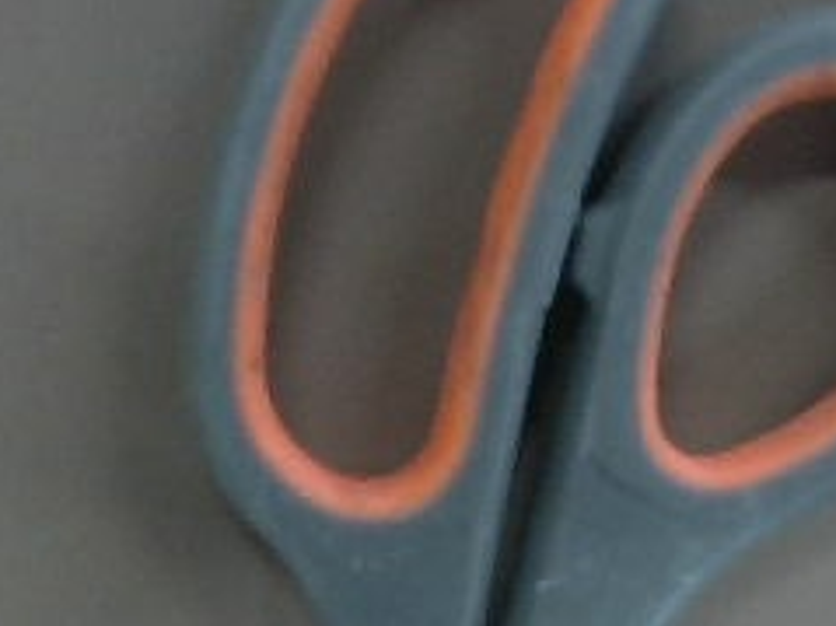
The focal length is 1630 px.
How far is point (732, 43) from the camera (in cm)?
15.9
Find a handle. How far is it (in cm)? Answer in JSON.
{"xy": [386, 550], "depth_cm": 15.4}
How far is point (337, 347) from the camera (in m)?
0.161
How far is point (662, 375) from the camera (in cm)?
16.5
